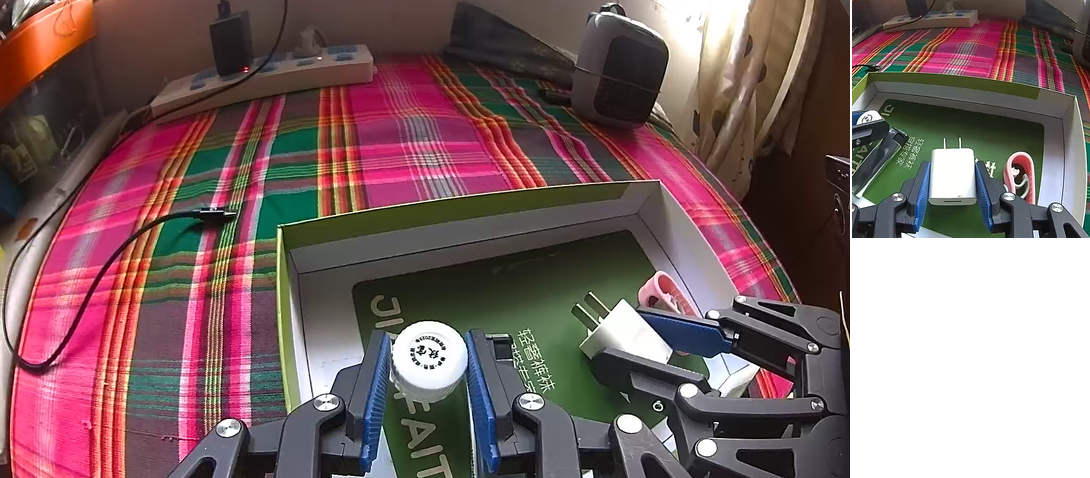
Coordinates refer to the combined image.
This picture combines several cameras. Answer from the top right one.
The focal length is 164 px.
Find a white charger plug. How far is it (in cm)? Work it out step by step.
Location: (952, 176)
Endpoints: (930, 171), (974, 171)
Span in the image = 974 - 930 = 44 px
True span ≈ 3.2 cm
Depth = focal length × true span / span in the image = 164 × 3.2 / 44 = 11.9 cm
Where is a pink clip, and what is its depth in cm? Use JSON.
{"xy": [1021, 172], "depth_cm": 11.2}
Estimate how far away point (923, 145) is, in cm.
15.2
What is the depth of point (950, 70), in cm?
22.0
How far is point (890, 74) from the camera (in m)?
0.180
